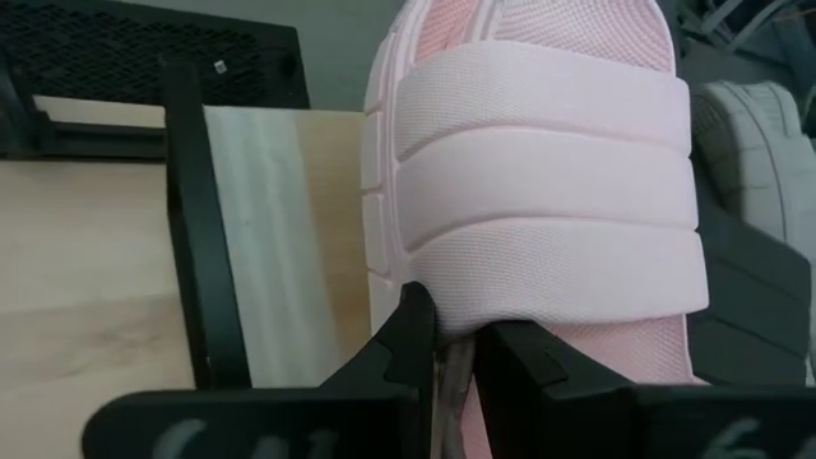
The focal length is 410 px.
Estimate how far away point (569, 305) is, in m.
0.097
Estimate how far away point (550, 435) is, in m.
0.058
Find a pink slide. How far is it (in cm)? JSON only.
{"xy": [531, 204], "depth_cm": 10.0}
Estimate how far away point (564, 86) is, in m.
0.109
